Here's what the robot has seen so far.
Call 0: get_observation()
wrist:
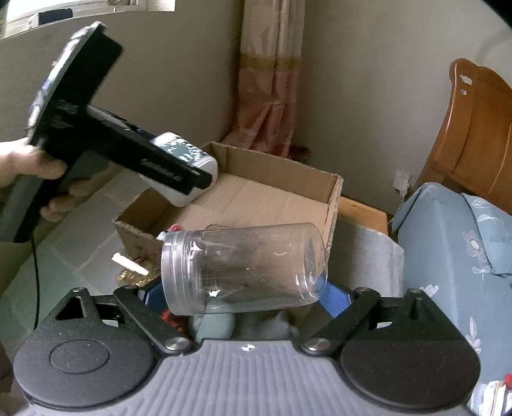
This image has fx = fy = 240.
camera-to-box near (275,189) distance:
43.3 cm
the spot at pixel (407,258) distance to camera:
76.5 cm
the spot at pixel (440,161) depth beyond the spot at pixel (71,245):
43.4 cm
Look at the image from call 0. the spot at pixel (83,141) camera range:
11.8 cm
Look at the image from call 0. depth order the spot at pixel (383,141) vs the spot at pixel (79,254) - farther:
the spot at pixel (383,141)
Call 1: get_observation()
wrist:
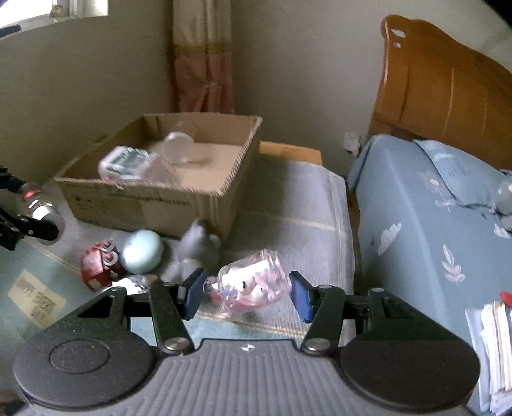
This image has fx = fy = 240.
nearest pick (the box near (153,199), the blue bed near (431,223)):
the box
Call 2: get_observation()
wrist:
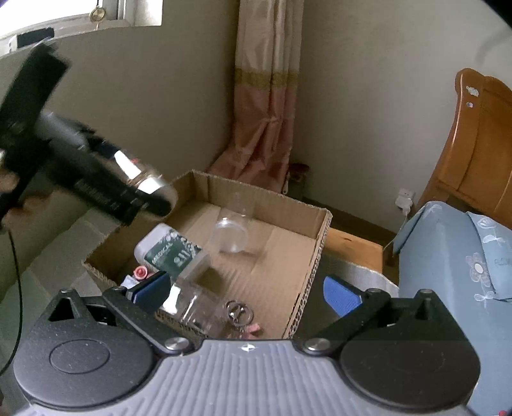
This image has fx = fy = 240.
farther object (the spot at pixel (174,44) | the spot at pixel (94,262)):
the spot at pixel (174,44)
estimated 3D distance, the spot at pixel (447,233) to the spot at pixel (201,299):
82.3 cm
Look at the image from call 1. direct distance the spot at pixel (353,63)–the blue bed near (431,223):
85.5 cm
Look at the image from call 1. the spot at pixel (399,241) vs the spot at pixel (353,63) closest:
the spot at pixel (399,241)
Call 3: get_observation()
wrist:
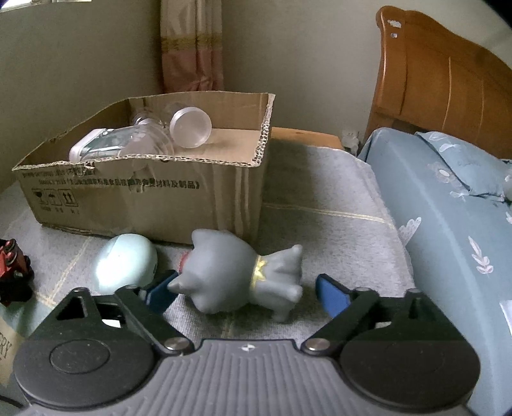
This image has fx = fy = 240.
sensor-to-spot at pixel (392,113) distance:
80.5 cm
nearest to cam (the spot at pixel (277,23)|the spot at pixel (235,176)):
the spot at pixel (235,176)
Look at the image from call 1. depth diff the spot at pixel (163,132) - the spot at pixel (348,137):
-70.3 cm
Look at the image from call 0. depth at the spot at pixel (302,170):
39.6 cm
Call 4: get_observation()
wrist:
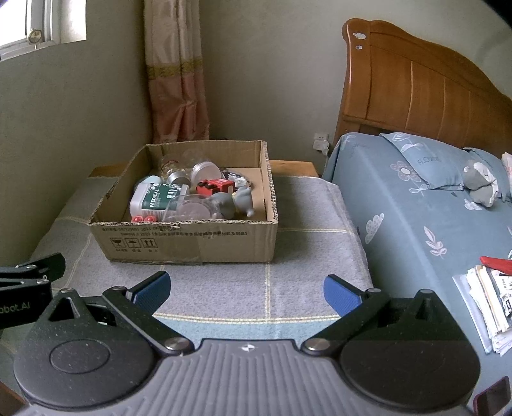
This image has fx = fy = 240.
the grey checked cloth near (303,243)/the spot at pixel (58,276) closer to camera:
the spot at pixel (58,276)
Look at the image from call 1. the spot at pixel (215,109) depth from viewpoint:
91.2 cm
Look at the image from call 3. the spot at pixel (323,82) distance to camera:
95.6 cm
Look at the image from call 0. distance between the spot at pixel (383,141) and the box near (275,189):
90.1 cm
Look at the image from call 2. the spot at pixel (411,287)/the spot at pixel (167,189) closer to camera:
the spot at pixel (167,189)
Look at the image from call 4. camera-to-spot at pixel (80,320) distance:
5.7 cm
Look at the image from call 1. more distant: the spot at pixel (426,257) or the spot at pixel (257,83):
the spot at pixel (257,83)
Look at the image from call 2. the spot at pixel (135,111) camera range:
49.2 cm
